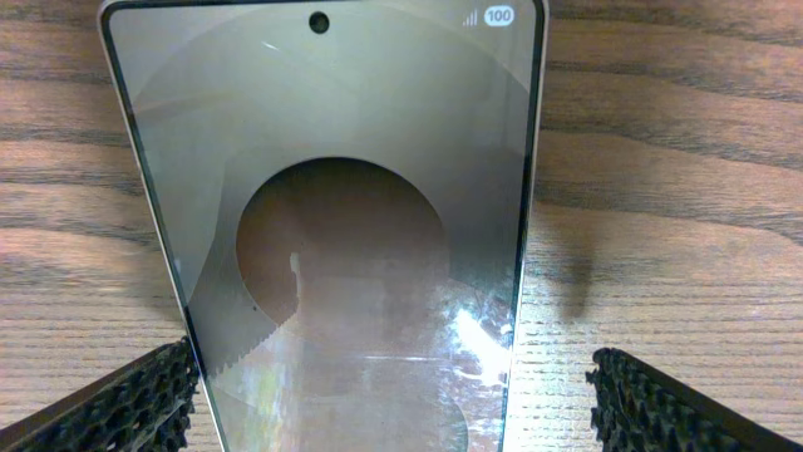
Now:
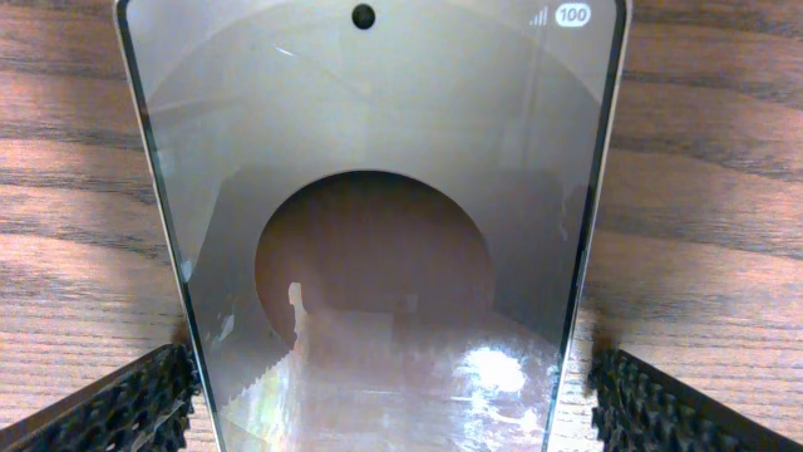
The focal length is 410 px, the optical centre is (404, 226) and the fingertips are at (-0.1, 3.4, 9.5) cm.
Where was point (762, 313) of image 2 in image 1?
[691, 272]
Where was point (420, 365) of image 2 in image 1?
[390, 330]
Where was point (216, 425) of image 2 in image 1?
[210, 396]
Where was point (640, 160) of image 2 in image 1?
[575, 140]
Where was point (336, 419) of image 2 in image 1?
[320, 384]
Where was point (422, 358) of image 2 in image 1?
[391, 323]
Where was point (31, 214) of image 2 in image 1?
[30, 208]
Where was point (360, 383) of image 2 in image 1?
[339, 350]
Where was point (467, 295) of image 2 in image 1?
[426, 265]
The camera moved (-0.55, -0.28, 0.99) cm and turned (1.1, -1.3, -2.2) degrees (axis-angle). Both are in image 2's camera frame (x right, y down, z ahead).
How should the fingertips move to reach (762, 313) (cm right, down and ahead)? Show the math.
Same point in image 1: (691, 272)
Lens distortion: small
Corrected for the turn = (691, 272) rotated by (-1.1, 1.3, 2.2) degrees = (704, 292)
Disparity in x = 704 - 762 = -58 px
Pixels from centre = 704 - 404 = 300 px
Depth = (focal length * move right - pixels from centre * move ahead) / disparity = (410 * (-0.55) - 300 * 0.99) / (-58) = (-225.5 - 297) / (-58) = -522.5 / (-58) = 9.0 cm
Right of the camera = (x - centre x) * depth / focal length = (762 - 404) * 9.0 / 410 = 7.9 cm
Down from the camera = (y - centre y) * depth / focal length = (313 - 226) * 9.0 / 410 = 1.9 cm
From the fingertips = (right, down, depth) - fingertips = (7.9, 1.9, 9.0) - (-0.1, 3.4, 9.5) = (8.0, -1.5, -0.5) cm
Between the fingers? no
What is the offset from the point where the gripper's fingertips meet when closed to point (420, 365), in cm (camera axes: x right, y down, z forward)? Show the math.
Same point in image 1: (390, 330)
Lens distortion: small
Corrected for the turn = (390, 330) rotated by (-1.1, 1.3, 2.2) degrees = (395, 338)
Disparity in y = 338 - 365 = -27 px
Pixels from centre = 338 - 226 = 112 px
Depth = (focal length * move down - pixels from centre * move ahead) / disparity = (410 * (-0.28) - 112 * 0.99) / (-27) = (-114.8 - 110.88) / (-27) = -225.68 / (-27) = 8.4 cm
Right of the camera = (x - centre x) * depth / focal length = (420 - 404) * 8.4 / 410 = 0.3 cm
Down from the camera = (y - centre y) * depth / focal length = (365 - 226) * 8.4 / 410 = 2.8 cm
From the fingertips = (right, down, depth) - fingertips = (0.3, 2.8, 8.4) - (-0.1, 3.4, 9.5) = (0.4, -0.6, -1.1) cm
Between the fingers? yes
